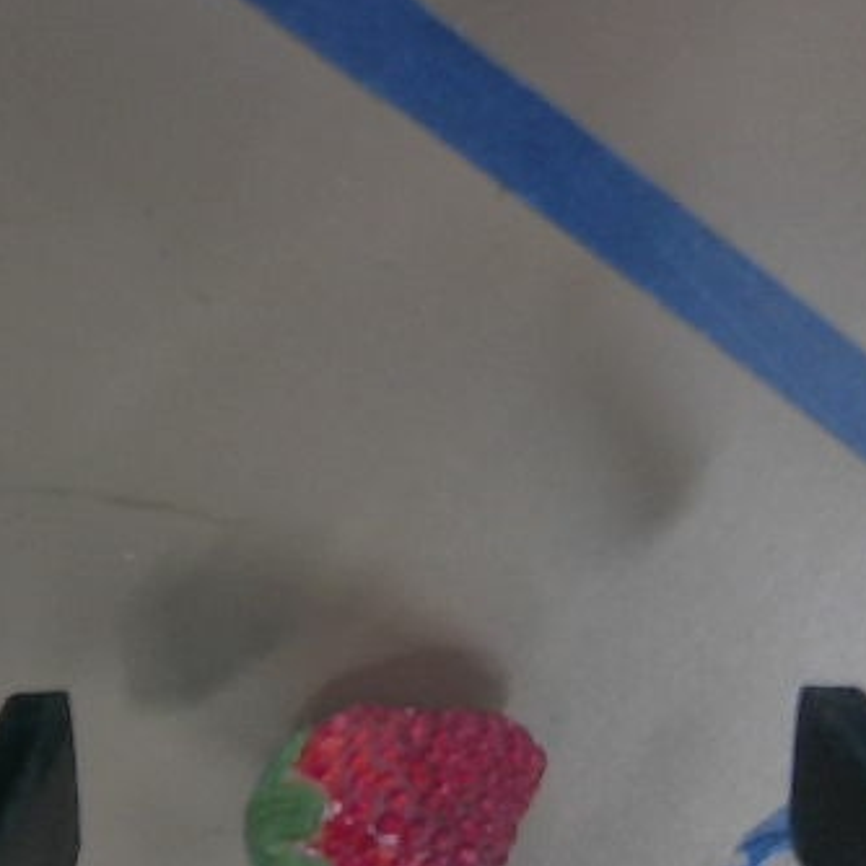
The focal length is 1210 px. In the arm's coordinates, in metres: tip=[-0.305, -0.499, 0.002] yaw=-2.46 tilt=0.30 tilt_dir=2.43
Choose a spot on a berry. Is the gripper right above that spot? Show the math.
Berry: at (395, 836)
Where the gripper would land: (429, 721)
Error right in the image ≈ -0.006 m
Error up in the image ≈ -0.001 m
Image right, in the arm's axes = (cos(yaw), sin(yaw)) = (cos(-2.46), sin(-2.46)) = (-0.777, -0.630)
Image up, in the arm's axes = (-sin(yaw), cos(yaw)) = (0.630, -0.777)
Move = error right × image right + error up × image up = -0.006 × (-0.777, -0.630) + (-0.001) × (0.630, -0.777) = (0.004, 0.005) m
Goal = tip + move = (-0.305, -0.499) + (0.004, 0.005) = (-0.301, -0.494) m
Distance to move = √(0.004² + 0.005²) = 0.006 m
Lined up (within 0.02 m)? 0.006 < 0.02, so yes
